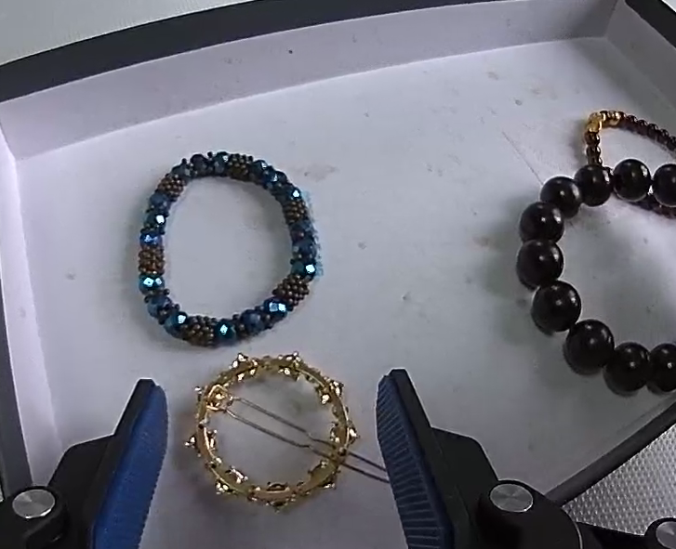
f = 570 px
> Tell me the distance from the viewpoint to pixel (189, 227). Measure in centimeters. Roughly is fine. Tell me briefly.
About 17 centimeters.
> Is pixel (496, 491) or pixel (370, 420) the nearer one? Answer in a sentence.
Pixel (496, 491) is nearer the lens.
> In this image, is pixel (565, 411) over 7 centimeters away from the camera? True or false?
True
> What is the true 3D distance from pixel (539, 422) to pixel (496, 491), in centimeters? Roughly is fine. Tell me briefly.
8 centimeters or so.
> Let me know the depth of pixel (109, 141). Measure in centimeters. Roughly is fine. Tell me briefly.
Depth: 18 centimeters.
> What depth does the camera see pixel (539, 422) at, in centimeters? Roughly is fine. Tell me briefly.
About 15 centimeters from the camera.
